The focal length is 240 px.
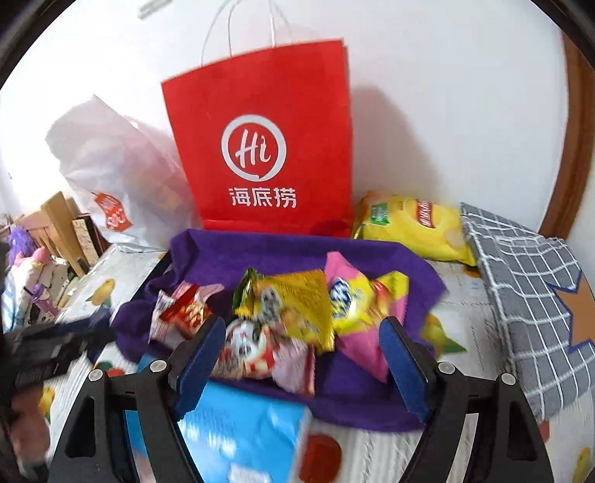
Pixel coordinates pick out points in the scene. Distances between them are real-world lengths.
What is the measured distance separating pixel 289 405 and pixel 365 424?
0.07 metres

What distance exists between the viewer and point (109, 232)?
362 millimetres

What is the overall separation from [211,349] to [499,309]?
0.27 metres

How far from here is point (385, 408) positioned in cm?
13.6

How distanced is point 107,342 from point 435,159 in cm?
48.6

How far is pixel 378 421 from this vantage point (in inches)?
5.39

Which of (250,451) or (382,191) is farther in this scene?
(382,191)

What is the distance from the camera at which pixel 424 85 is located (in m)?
0.27

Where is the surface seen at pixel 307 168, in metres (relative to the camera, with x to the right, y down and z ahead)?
(0.011, -0.082, 0.259)

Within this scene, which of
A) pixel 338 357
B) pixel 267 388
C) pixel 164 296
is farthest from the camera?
pixel 164 296

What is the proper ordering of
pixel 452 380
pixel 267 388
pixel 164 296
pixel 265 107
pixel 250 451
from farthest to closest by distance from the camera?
pixel 164 296 > pixel 265 107 > pixel 267 388 > pixel 250 451 > pixel 452 380

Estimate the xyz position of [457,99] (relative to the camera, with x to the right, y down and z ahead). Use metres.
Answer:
(0.246, -0.228, 0.259)

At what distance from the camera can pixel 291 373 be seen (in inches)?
6.73

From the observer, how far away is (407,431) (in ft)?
0.46

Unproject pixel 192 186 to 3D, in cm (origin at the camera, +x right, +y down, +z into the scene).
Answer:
(-15.2, -8.2, 31.6)

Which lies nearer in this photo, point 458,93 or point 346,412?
point 346,412

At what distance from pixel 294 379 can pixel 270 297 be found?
7.5 cm

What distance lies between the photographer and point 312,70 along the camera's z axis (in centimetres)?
18.8

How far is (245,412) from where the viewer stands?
12.7 centimetres

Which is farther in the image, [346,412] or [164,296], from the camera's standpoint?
[164,296]

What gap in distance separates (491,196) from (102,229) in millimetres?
760

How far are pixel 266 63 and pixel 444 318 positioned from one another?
1.098 feet

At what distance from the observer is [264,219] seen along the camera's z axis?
32.0 centimetres
